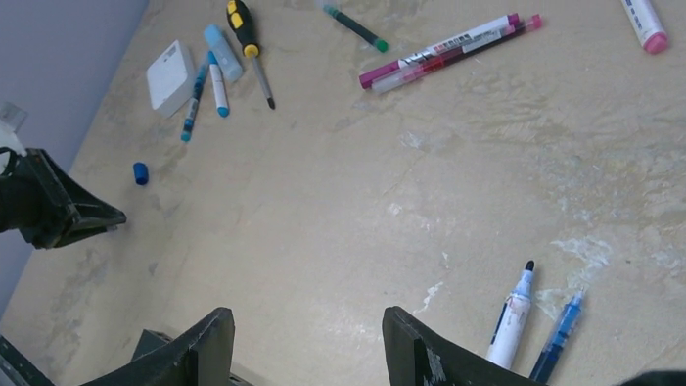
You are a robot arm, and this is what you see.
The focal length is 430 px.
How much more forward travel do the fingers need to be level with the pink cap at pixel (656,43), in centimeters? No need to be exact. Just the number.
19

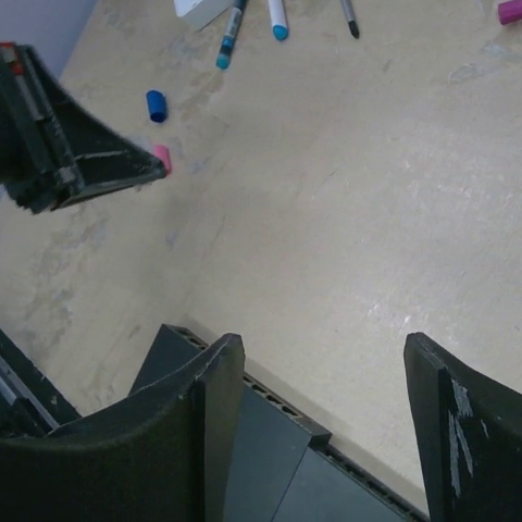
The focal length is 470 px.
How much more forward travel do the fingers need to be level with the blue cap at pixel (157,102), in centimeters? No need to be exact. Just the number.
36

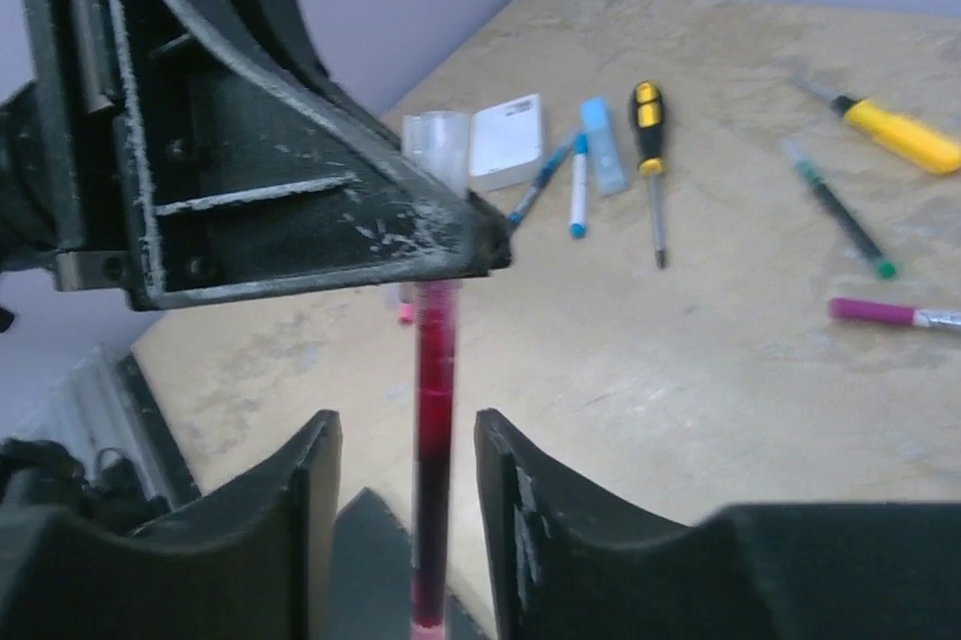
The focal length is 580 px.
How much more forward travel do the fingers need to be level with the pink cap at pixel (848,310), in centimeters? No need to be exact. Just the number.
17

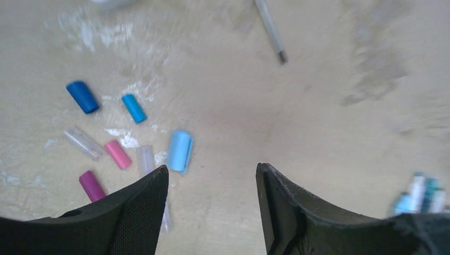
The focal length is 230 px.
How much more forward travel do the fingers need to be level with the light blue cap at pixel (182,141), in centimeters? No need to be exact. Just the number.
7

